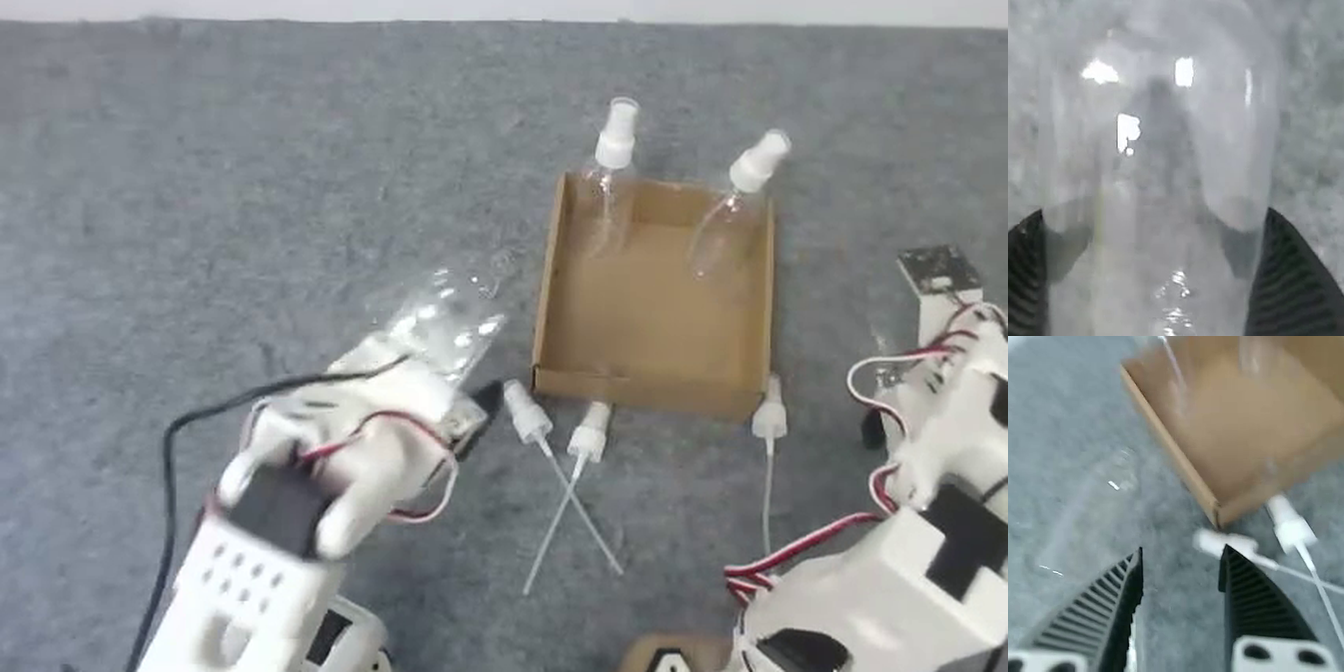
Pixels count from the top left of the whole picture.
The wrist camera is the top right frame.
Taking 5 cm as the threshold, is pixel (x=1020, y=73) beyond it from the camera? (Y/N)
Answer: Y
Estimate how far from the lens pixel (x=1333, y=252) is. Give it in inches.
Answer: 4.9 in
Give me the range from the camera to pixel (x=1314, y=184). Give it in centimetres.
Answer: 11.7 cm
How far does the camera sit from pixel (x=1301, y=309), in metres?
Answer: 0.097 m
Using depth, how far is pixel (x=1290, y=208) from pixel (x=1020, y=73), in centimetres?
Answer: 6.5 cm
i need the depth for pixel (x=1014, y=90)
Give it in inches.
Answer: 4.3 in
